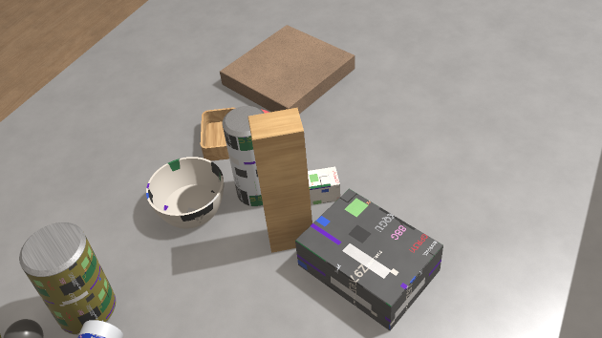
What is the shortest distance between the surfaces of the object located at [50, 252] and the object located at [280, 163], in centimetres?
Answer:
About 18.5cm.
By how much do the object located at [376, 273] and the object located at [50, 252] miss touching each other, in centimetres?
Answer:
About 21.2cm.
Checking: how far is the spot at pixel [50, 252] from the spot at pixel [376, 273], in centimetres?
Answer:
About 33.4cm.
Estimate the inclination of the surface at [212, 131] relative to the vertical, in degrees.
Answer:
About 90°.
